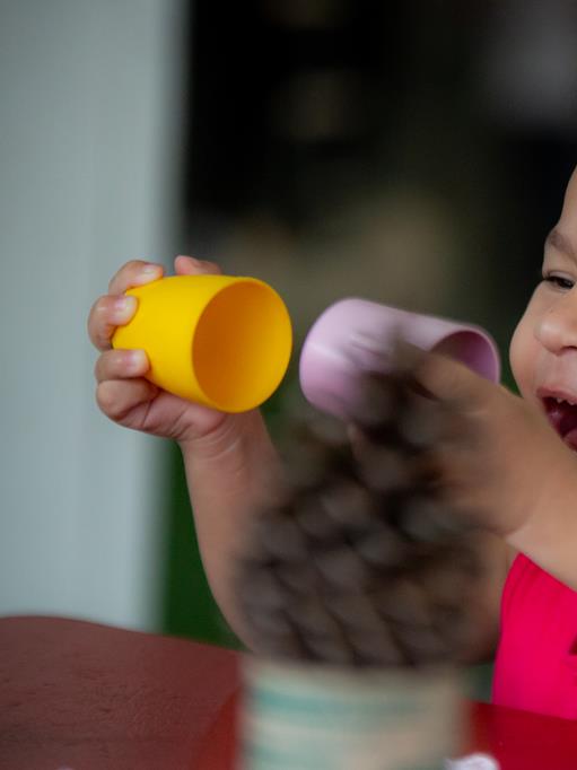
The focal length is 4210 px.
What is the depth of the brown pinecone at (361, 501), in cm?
113.4
